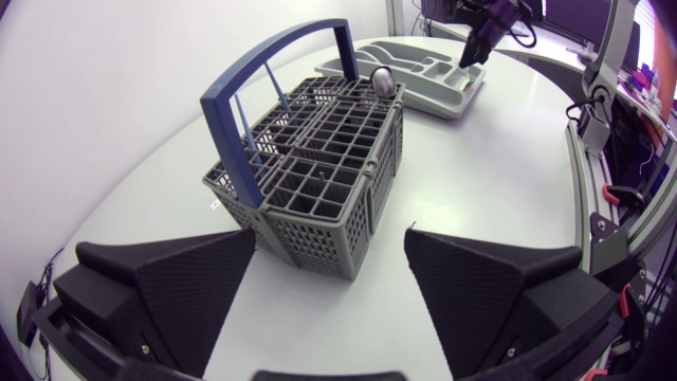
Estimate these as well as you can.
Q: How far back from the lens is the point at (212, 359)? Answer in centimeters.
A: 18.1
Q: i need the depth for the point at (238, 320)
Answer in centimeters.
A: 21.6
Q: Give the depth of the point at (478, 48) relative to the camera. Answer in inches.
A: 12.2
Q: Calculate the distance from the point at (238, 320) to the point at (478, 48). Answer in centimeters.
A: 52.5
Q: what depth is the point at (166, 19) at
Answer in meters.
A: 0.429
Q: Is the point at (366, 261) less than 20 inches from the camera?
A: Yes
